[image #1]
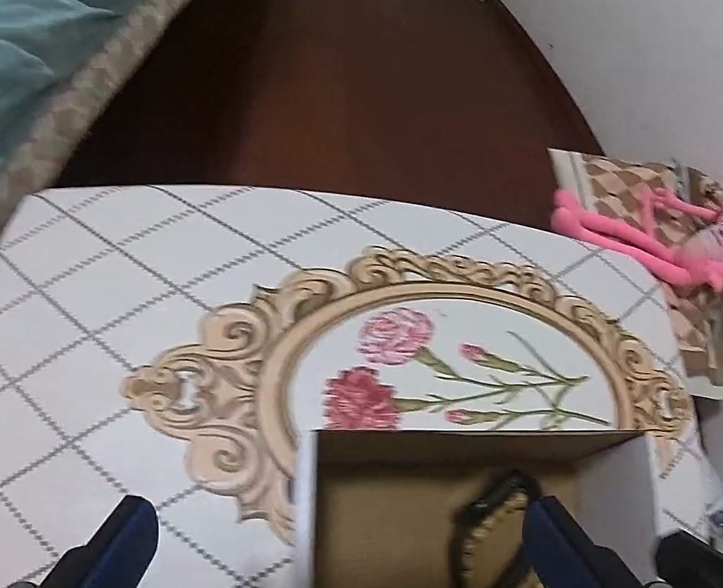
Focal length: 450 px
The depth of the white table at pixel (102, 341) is 238 mm.
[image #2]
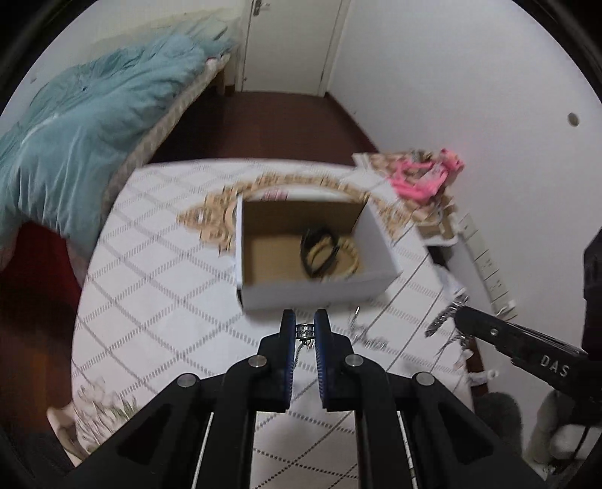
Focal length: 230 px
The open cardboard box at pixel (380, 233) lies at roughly 284 mm from the camera.
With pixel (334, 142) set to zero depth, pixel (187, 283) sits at -1170 mm.
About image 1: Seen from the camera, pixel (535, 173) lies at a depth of 1131 mm.
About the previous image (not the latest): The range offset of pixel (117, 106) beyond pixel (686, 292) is 326 mm.
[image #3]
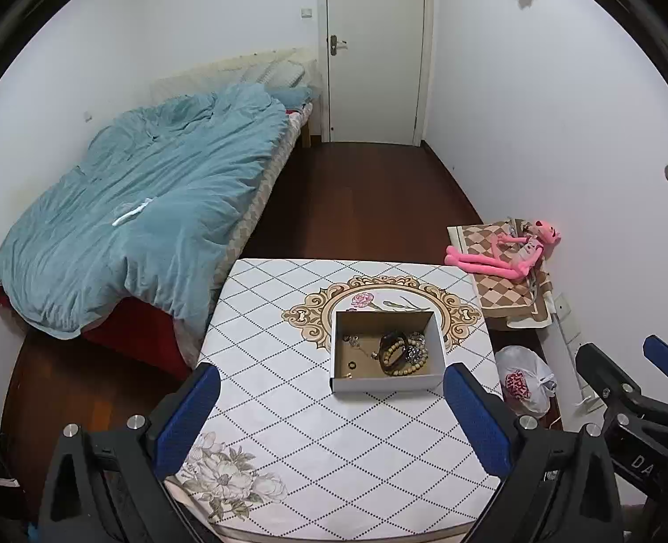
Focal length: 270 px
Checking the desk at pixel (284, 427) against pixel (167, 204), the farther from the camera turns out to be pixel (167, 204).
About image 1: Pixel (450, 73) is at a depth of 1337 mm.
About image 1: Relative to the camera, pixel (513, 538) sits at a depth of 215 mm.
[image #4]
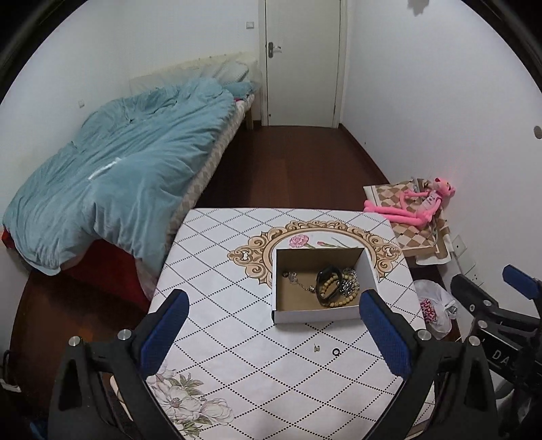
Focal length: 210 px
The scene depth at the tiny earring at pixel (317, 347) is 313 mm.
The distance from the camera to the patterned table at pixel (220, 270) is 426 mm.
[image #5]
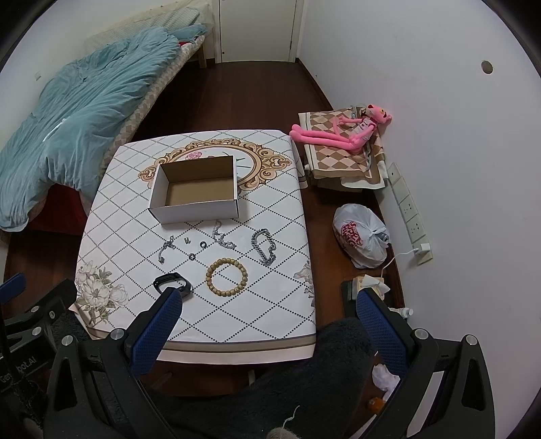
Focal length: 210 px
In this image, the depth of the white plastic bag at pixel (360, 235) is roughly 736 mm.
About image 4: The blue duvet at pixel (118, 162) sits 431 mm from the camera.
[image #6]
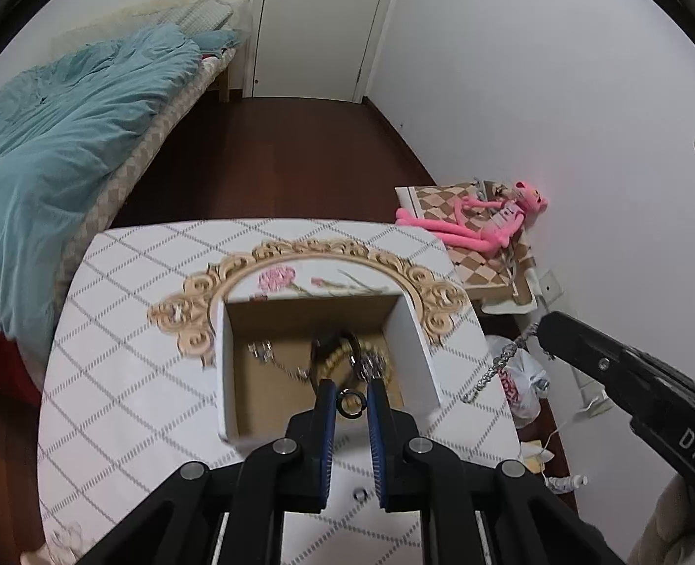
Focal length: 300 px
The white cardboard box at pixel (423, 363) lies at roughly 260 mm from the camera.
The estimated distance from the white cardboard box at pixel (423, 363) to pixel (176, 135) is 1830 mm.
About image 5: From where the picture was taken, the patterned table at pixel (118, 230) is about 409 mm away.
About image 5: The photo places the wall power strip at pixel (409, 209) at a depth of 695 mm.
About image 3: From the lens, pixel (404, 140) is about 2310 mm away.
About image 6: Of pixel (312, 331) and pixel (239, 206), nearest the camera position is pixel (312, 331).
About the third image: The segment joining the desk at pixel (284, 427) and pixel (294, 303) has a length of 250 mm.
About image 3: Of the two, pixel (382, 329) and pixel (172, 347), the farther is pixel (172, 347).
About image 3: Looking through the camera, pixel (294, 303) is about 546 mm away.
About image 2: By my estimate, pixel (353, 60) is 1381 mm from the camera.
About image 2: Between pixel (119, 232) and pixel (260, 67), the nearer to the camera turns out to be pixel (119, 232).
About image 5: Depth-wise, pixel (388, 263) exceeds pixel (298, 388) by 552 mm.
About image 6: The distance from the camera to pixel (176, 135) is 1409 mm.
